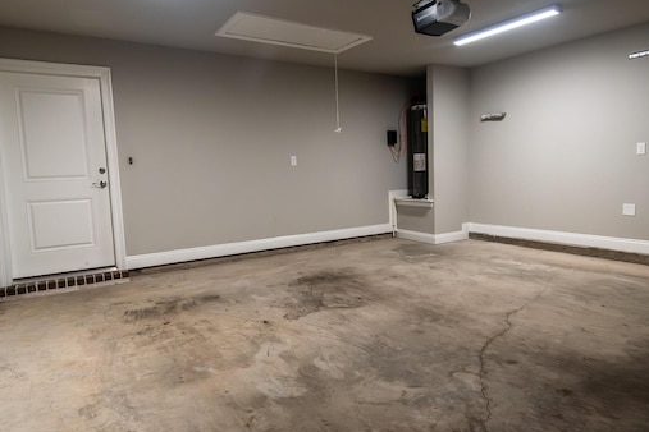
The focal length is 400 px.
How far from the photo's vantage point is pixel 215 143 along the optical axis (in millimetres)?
5241

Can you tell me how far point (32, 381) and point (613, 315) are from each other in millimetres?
3983

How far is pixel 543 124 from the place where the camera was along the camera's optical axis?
16.9 feet

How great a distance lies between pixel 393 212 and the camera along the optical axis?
6624 mm

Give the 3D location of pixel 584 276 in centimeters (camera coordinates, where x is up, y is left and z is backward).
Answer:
(-63, -271, -393)

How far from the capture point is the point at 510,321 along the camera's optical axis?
9.61 feet

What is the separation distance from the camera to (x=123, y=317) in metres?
3.49

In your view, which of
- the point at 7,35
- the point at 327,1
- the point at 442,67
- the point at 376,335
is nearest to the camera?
the point at 376,335

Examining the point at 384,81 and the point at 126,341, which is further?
the point at 384,81

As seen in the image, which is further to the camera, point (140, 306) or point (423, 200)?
point (423, 200)

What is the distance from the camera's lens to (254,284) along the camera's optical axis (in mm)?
4258

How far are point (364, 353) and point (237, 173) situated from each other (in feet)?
11.4

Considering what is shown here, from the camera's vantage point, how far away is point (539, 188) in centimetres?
528

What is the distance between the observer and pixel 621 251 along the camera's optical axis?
4.48 metres

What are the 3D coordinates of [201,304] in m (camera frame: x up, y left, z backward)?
(-0.79, 1.09, -3.71)

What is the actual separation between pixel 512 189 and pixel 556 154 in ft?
2.65

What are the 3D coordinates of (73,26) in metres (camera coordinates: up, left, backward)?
(1.92, 2.50, -4.14)

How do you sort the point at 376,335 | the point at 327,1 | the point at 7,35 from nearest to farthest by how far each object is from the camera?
the point at 376,335 < the point at 327,1 < the point at 7,35

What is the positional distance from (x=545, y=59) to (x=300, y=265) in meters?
4.25

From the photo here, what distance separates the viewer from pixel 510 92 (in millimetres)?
5508

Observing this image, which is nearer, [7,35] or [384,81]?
[7,35]

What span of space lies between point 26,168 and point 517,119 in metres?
6.04

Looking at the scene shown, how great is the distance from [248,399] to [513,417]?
134 cm
